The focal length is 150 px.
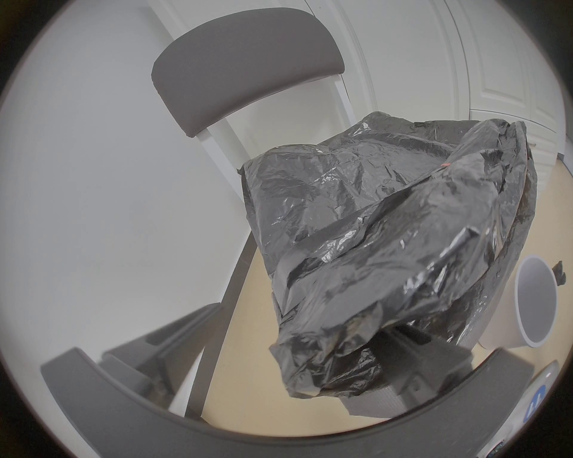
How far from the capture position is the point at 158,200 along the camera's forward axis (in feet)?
1.42

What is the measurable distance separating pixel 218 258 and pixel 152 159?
47.3 cm

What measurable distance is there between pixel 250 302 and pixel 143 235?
51.3 cm

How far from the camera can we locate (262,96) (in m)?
0.23

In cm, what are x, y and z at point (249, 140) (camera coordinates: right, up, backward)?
(-13.6, 32.7, -51.3)

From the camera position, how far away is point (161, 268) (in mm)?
422

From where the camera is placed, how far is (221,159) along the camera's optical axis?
27.2 cm

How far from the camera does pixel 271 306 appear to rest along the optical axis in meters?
0.61

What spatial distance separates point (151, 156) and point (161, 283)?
441 millimetres

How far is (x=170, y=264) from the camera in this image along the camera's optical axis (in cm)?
45.2

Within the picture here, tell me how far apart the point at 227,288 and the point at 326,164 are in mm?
669

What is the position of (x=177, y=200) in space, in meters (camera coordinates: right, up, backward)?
(-0.406, 0.111, -0.499)

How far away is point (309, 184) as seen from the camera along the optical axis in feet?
0.58

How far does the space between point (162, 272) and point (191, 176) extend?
390mm

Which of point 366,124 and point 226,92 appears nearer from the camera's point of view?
point 226,92

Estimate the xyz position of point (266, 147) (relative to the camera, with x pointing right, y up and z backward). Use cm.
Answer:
(-7.2, 30.3, -52.7)

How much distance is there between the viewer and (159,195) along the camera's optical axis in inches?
17.12

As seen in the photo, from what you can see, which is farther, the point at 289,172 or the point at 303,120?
the point at 303,120

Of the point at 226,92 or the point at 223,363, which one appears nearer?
the point at 226,92

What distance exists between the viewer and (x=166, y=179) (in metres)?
0.46

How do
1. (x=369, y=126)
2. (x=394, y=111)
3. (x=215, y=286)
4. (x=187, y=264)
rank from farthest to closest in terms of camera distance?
(x=215, y=286) → (x=187, y=264) → (x=394, y=111) → (x=369, y=126)

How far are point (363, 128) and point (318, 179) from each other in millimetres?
243

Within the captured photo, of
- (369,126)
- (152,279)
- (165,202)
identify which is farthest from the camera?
(165,202)
